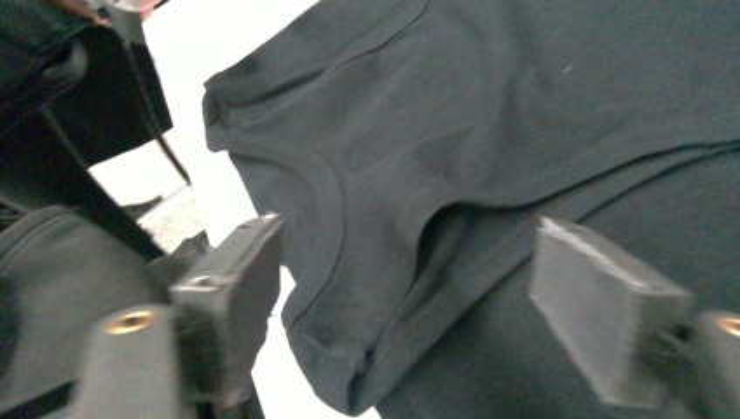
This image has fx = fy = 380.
> Now determine: point 388,295 or point 259,250, which is farther from the camera?
a. point 259,250
b. point 388,295
b
> From where this photo was taken, how far away is point 191,88?
a. 16.4 cm
b. 32.9 cm
b
> Measure the straight-line distance from point 313,219 to point 344,287.
a. 4.7 cm
b. 1.1 cm
c. 2.3 cm
d. 0.5 cm
a
> Depth of point 379,332 from the viewer?
a. 27.3 cm
b. 16.2 cm
b
